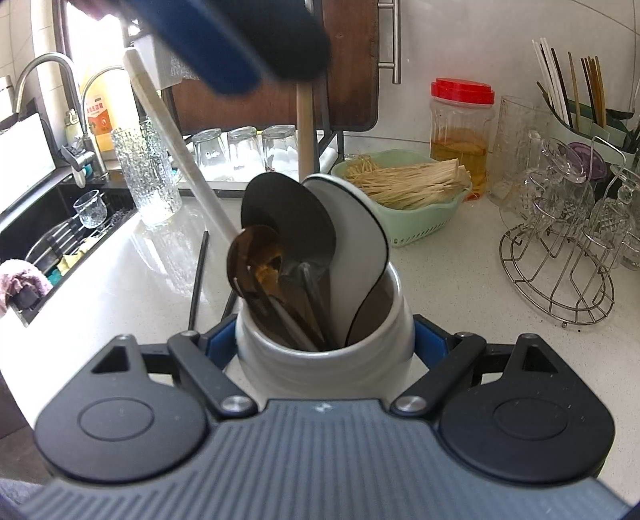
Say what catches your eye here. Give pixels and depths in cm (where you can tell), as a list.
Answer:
- sink (52, 232)
- black ladle (292, 216): 9.7 cm
- white spatula (352, 240)
- brown spoon (256, 256)
- textured glass (148, 176)
- white ceramic utensil jar (324, 360): 8.5 cm

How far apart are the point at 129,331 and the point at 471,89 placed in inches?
19.43

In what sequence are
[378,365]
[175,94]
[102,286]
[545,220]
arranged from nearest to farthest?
1. [378,365]
2. [545,220]
3. [102,286]
4. [175,94]

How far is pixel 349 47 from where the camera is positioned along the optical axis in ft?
1.15

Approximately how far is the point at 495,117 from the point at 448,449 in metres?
0.43

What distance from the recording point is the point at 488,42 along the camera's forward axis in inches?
12.39

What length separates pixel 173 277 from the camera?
1.036 feet

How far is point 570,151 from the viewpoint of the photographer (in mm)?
220

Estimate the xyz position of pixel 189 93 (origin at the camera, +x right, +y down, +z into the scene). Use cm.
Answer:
(-23.7, -27.0, 42.8)

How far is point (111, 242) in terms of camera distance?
0.38 m

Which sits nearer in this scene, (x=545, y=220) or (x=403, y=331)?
(x=403, y=331)

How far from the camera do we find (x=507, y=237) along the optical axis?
323 mm

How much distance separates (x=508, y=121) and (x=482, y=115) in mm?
62

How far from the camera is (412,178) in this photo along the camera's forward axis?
30.6 centimetres

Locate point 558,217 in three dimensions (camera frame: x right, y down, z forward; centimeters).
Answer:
(25.8, -3.5, 25.2)

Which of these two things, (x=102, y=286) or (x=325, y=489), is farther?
(x=102, y=286)

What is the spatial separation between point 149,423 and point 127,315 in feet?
0.96

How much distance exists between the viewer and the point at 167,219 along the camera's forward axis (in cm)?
42.0
